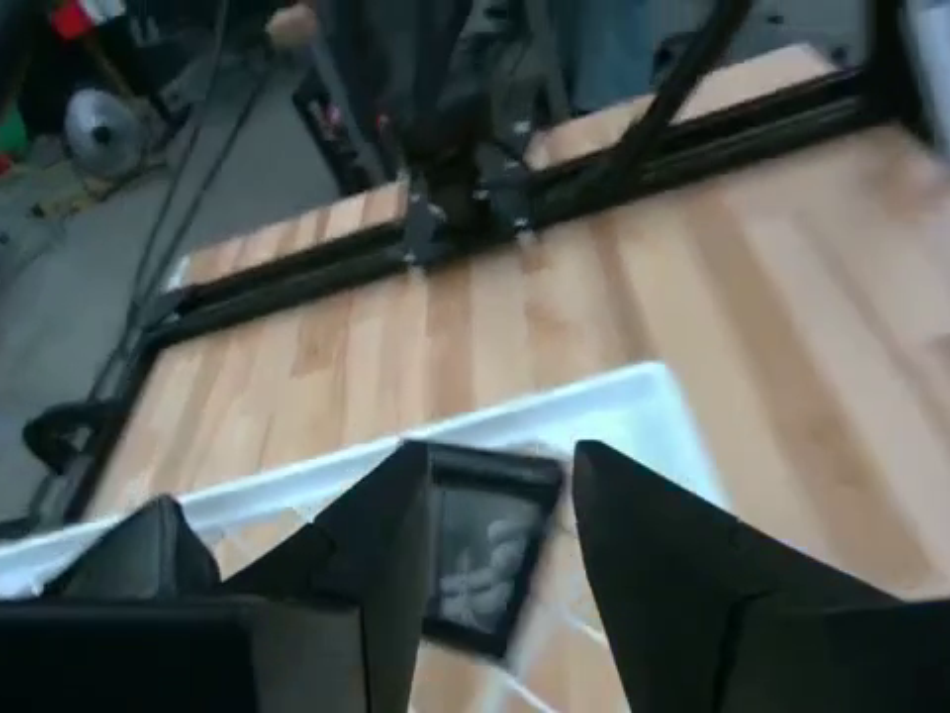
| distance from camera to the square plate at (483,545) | 20.3 centimetres. |
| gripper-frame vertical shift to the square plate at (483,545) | Down by 6.8 centimetres. |
